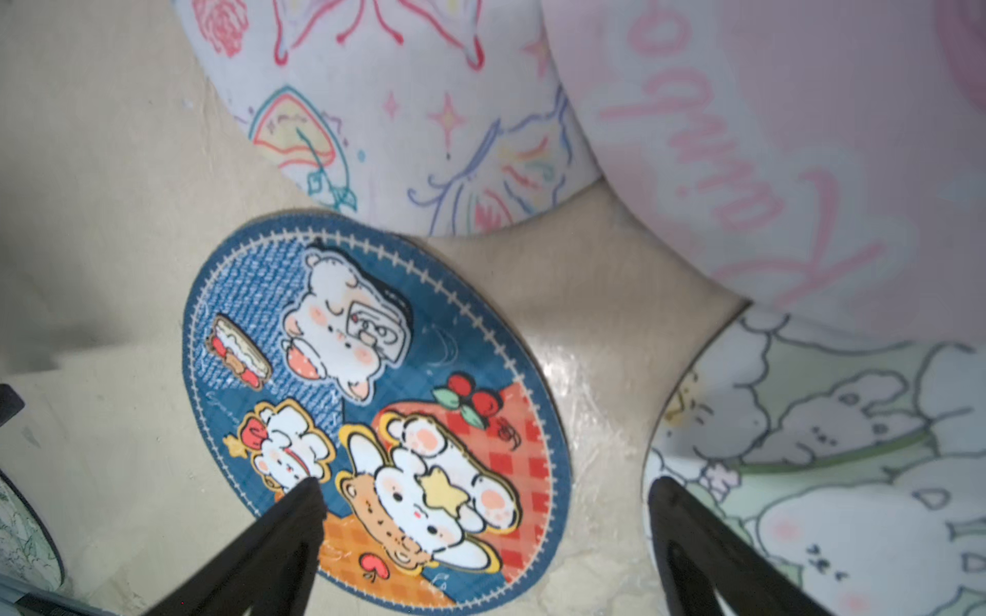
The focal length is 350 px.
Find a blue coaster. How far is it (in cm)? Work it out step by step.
Pixel: (361, 379)
Endpoints: (205, 264), (548, 563)
Apparent size = √((548 − 205)² + (563 − 264)²) = 455 px
True size ≈ 17.9 cm
Distance = focal length × true size / apparent size = 350 × 17.9 / 455 = 13.8 cm
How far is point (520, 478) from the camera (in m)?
0.129
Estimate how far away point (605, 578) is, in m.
0.132
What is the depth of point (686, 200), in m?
0.086
